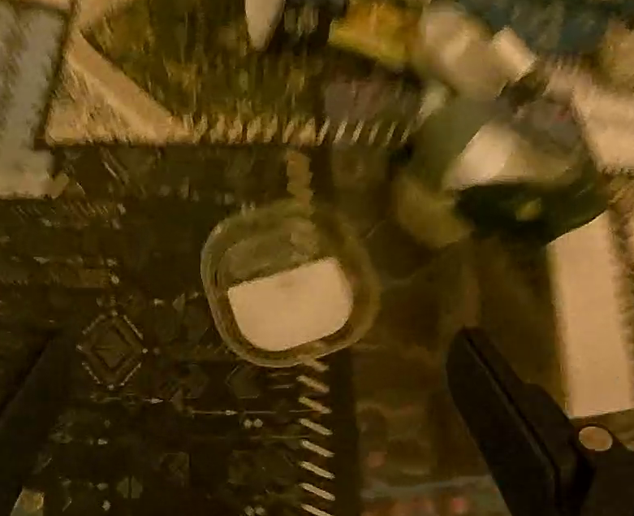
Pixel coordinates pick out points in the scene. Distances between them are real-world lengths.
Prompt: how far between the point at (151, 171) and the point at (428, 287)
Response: About 6.1 in

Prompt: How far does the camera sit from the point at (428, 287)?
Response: About 9.8 in

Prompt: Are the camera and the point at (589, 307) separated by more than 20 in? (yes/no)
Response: No

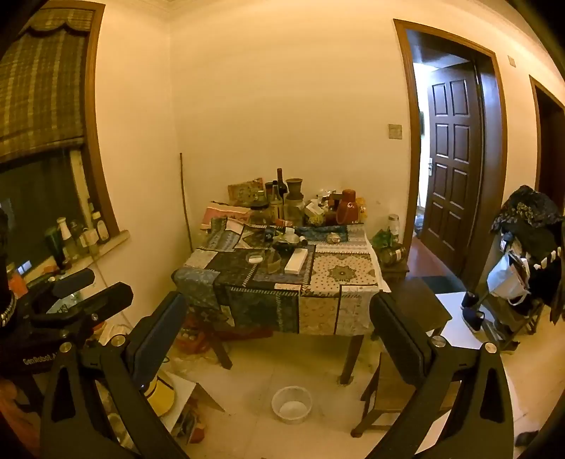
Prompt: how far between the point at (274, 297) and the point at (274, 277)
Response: About 2.9 in

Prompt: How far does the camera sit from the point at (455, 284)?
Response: About 56.0 in

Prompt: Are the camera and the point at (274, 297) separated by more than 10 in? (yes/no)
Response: Yes

